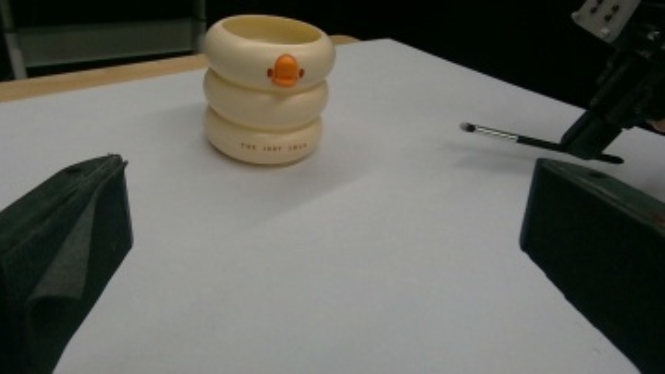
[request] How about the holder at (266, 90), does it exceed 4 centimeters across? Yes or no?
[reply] Yes.
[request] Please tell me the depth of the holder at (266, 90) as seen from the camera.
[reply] It's roughly 28.9 centimeters from the lens.
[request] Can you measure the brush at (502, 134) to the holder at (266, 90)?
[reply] Approximately 23.5 centimeters.
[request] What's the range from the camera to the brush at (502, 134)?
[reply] Roughly 37.7 centimeters from the viewpoint.
